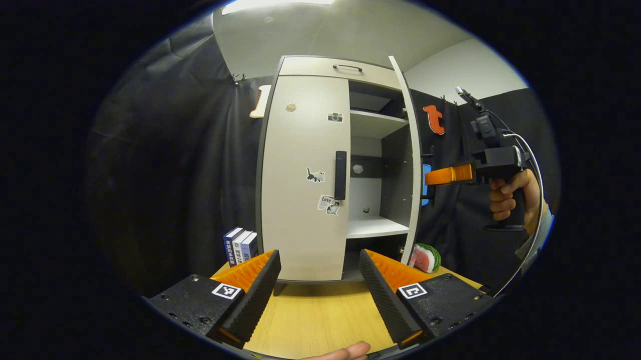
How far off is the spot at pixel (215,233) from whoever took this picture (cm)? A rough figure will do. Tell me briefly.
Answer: The spot at pixel (215,233) has a depth from the camera of 70 centimeters.
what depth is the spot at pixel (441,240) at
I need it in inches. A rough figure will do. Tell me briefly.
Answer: The spot at pixel (441,240) appears at a camera distance of 33 inches.
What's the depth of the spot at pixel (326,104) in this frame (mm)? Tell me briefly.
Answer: Looking through the camera, the spot at pixel (326,104) is about 442 millimeters away.
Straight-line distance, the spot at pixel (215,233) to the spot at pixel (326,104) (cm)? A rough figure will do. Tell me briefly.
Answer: From the spot at pixel (215,233) to the spot at pixel (326,104) it is 88 centimeters.
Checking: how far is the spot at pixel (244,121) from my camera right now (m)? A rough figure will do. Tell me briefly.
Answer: Seen from the camera, the spot at pixel (244,121) lies at a depth of 0.84 meters.
